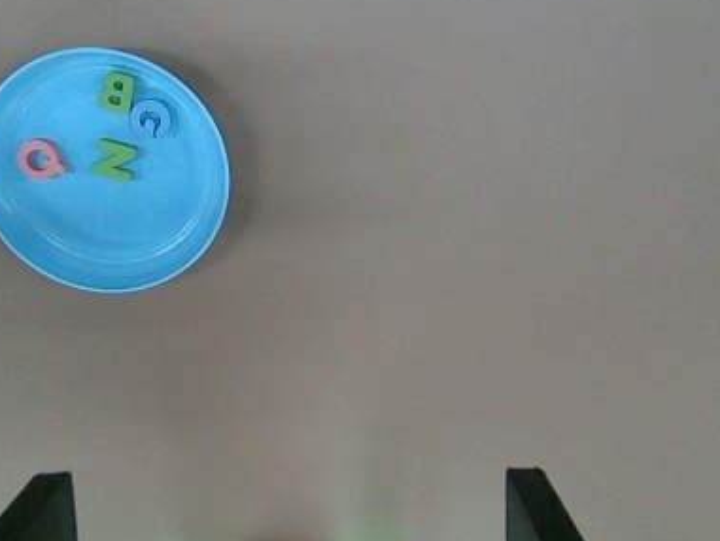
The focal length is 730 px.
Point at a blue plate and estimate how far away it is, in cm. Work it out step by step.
Position in the image: (101, 165)
Edges: (102, 50), (102, 290)
Span in the image = 290 - 50 = 240 px
Real span ≈ 19.4 cm
Depth = focal length × real span / span in the image = 730 × 19.4 / 240 = 59.0 cm
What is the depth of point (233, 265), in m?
0.624
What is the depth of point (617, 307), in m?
0.647
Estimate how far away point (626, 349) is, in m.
0.661
